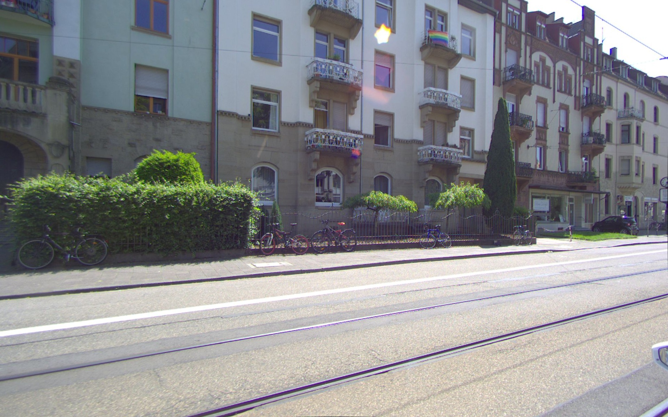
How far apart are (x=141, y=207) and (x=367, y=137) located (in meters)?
13.9

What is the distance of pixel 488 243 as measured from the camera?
49.9 feet

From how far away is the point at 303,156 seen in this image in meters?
17.9

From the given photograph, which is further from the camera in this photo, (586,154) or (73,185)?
(586,154)

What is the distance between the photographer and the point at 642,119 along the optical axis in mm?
39131

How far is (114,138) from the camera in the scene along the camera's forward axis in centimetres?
1399

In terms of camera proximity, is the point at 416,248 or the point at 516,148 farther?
the point at 516,148

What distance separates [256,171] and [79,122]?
24.5ft

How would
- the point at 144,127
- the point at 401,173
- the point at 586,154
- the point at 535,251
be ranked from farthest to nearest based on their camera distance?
the point at 586,154 > the point at 401,173 > the point at 144,127 > the point at 535,251

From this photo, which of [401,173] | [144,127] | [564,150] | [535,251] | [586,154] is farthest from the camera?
[586,154]

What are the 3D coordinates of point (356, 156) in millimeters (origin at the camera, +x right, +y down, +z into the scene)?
(1054, -2834, 18434)

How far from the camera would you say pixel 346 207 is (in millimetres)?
19121

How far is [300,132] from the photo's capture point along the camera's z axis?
17763 mm

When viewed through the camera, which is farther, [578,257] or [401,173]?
[401,173]

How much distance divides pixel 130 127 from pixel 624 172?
4345cm

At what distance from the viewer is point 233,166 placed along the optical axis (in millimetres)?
16376

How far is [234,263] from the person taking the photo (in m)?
8.86

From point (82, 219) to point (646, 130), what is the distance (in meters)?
53.7

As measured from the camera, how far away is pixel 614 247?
16062mm

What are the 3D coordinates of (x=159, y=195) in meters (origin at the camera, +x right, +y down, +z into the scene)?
(-4.91, -0.42, 9.48)

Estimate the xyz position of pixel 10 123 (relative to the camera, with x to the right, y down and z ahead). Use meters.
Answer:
(-10.33, -2.67, 10.87)

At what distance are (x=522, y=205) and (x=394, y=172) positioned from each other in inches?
363

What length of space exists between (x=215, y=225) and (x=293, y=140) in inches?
336
